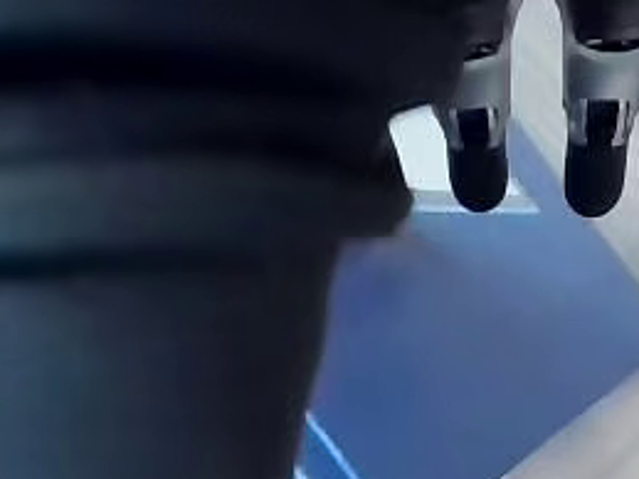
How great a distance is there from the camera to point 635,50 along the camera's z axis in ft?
0.416

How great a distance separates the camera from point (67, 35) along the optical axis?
0.166 feet

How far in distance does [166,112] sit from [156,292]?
1.2 centimetres

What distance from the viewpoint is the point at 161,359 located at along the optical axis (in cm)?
5.4

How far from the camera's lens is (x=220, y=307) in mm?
55

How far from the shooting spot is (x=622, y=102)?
5.53 inches

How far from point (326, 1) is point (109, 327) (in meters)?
0.026

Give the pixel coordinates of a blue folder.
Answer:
(457, 359)

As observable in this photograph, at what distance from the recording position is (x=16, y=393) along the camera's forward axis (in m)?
0.054

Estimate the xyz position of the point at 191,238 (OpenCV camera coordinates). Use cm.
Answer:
(-0.8, 0.0, 5.2)

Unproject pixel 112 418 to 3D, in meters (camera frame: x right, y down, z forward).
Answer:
(-0.014, 0.013, 0.054)

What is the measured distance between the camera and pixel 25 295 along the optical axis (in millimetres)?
53

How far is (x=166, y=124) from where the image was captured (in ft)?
0.170
